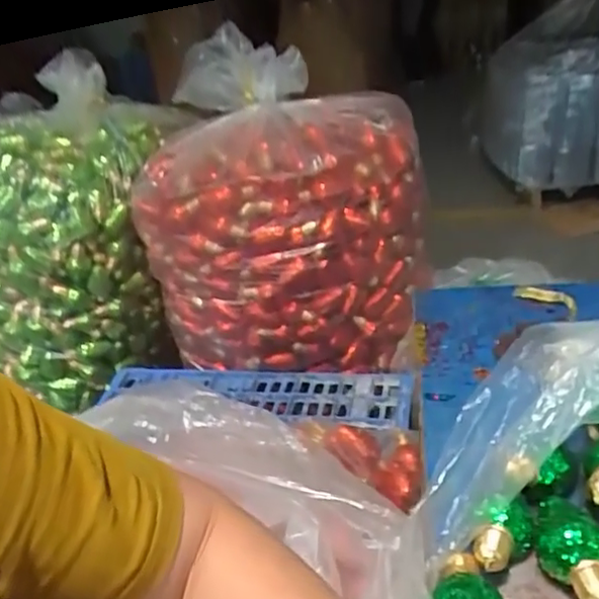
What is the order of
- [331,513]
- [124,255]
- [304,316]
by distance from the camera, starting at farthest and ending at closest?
1. [124,255]
2. [304,316]
3. [331,513]

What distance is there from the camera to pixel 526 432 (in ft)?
1.567

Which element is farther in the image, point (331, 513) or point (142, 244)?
point (142, 244)

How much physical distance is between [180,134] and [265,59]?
0.939ft

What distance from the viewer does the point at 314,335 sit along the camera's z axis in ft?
3.883

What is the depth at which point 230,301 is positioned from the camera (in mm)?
1144

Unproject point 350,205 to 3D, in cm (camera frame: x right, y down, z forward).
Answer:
(8.8, -16.0, 107.9)

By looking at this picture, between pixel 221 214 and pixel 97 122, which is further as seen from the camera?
pixel 97 122

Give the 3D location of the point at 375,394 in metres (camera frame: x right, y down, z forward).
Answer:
(0.141, 0.175, 1.163)

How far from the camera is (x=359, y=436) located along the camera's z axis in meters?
0.926

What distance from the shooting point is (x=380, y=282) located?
46.56 inches

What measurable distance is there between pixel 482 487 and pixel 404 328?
0.773m

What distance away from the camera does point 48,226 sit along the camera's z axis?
47.56 inches

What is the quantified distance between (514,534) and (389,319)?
30.95 inches

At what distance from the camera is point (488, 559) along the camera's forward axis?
0.463 m

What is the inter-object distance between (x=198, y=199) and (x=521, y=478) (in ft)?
2.467

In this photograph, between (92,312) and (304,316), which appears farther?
(92,312)

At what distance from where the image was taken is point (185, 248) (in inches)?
44.04

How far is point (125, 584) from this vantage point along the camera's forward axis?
10.34 inches

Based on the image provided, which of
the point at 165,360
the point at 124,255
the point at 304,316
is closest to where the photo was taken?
the point at 304,316

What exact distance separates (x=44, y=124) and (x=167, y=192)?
38.5 centimetres

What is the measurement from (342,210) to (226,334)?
34.4 cm

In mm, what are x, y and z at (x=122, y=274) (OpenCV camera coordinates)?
(-364, -51, 1299)
